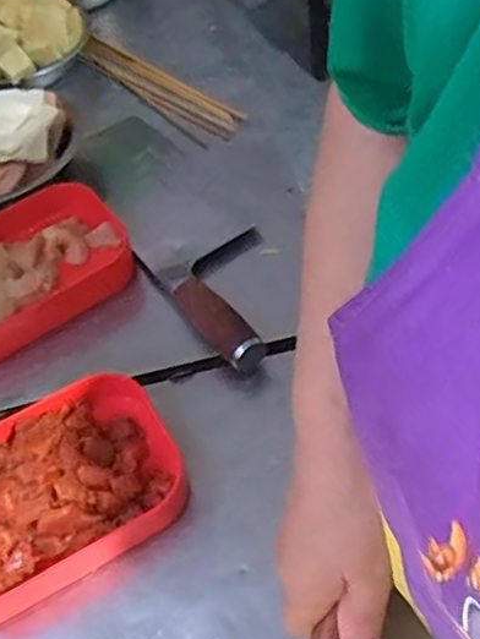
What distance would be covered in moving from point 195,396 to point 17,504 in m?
0.156

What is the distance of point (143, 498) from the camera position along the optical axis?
456 millimetres

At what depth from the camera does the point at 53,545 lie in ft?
1.456

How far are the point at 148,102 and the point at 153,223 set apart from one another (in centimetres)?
20.7

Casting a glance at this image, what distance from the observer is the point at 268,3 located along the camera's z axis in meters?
2.315

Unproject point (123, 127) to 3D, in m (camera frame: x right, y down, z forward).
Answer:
(-0.122, -0.199, 0.738)

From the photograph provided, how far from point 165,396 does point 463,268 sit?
36.7 cm

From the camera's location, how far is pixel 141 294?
58.9cm

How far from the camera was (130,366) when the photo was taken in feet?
1.786

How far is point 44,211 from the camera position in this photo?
2.097 feet

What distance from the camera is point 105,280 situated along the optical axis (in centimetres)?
59.4

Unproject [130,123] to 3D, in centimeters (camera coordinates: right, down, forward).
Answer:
(-11.6, -20.6, 74.5)

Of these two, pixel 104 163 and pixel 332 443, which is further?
pixel 104 163

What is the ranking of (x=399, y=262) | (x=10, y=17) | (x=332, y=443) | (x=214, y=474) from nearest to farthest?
(x=399, y=262) < (x=332, y=443) < (x=214, y=474) < (x=10, y=17)

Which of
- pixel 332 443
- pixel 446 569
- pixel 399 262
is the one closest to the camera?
pixel 446 569

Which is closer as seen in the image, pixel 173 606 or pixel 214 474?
pixel 173 606

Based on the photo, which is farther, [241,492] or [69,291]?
[69,291]

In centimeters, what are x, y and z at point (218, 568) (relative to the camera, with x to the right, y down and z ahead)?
(-1.4, 16.4, 44.1)

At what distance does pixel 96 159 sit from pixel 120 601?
0.426 m

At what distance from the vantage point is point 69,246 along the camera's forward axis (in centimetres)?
61.1

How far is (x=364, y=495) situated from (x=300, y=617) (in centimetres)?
8.3

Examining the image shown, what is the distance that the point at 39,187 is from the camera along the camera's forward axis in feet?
2.092

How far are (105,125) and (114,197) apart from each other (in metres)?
0.120
